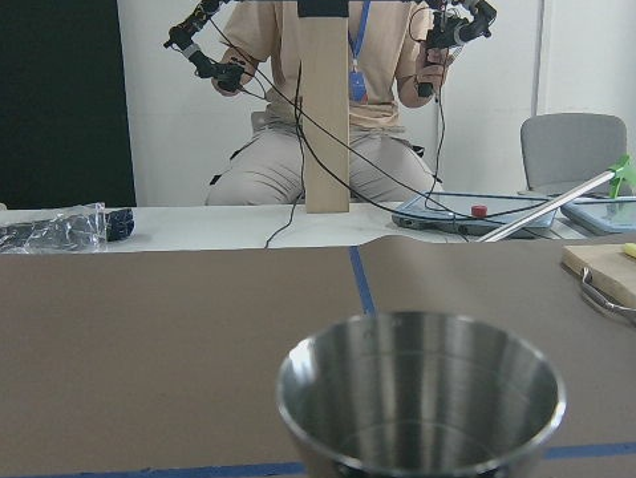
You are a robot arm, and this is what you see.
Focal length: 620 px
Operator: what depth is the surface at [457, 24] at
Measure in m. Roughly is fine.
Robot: 1.27 m
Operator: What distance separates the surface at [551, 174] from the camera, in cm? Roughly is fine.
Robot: 218 cm
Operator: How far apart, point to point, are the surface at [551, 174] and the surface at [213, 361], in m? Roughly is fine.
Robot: 2.00 m
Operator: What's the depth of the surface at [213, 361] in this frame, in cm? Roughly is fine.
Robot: 44 cm
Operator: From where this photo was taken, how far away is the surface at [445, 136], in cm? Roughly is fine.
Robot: 259 cm
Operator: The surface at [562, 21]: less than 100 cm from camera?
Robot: no
